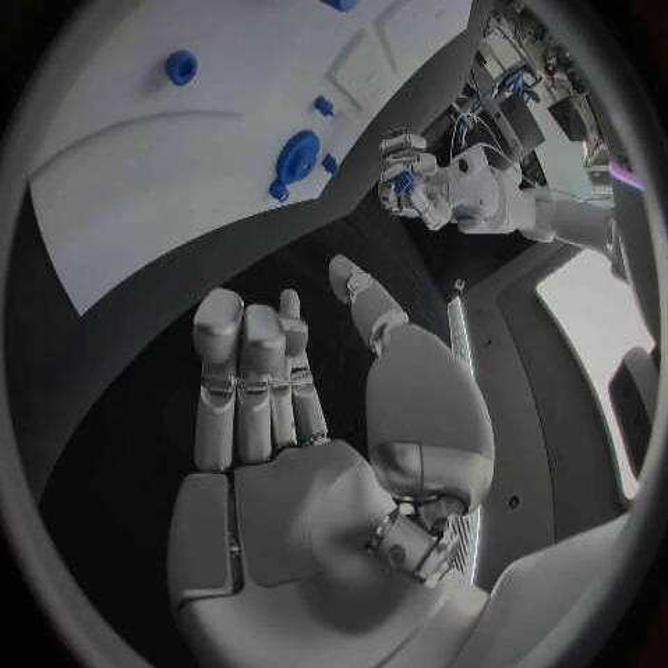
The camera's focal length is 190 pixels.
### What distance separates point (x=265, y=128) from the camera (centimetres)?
Point (x=265, y=128) sits about 12.0 centimetres away.

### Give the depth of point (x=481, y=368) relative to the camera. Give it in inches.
Maybe 64.6 inches.

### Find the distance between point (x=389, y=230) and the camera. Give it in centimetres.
Roughly 210.9 centimetres.

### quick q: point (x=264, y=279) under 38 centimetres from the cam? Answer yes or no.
no

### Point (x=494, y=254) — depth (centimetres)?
Point (x=494, y=254) sits about 230.7 centimetres away.

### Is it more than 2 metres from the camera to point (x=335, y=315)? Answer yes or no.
no

